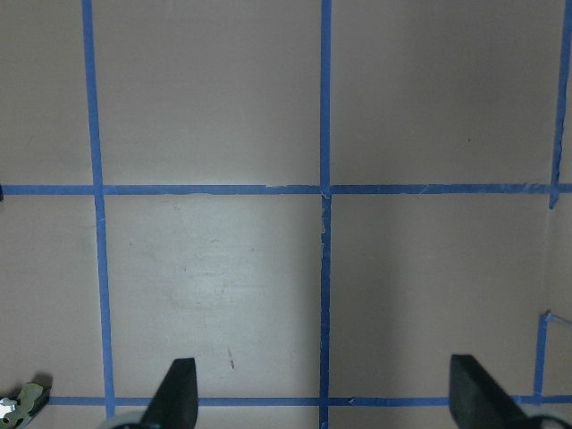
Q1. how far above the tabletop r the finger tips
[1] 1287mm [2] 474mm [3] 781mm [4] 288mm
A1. [4] 288mm

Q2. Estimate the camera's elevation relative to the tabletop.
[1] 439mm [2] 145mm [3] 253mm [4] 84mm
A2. [1] 439mm

